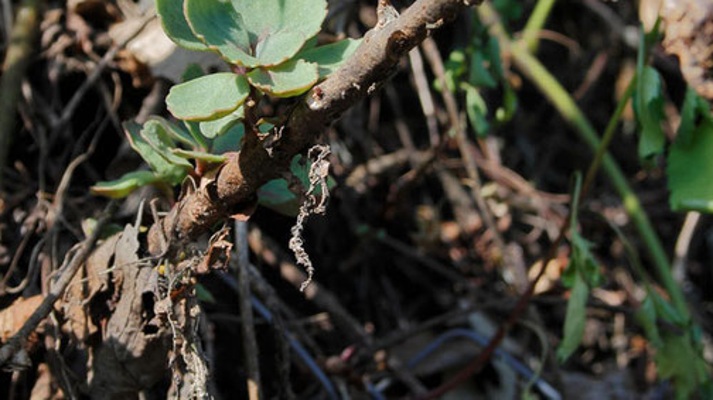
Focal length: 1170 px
The width across the green leaf in background at <579, 291> works out to 8 millimetres.
For the green leaf in background at <579, 291> versus the rosette of green leaves at <244, 28>, closer to the camera is the rosette of green leaves.
The image puts the dead twig at <40, 310> at a depth of 320 millimetres.
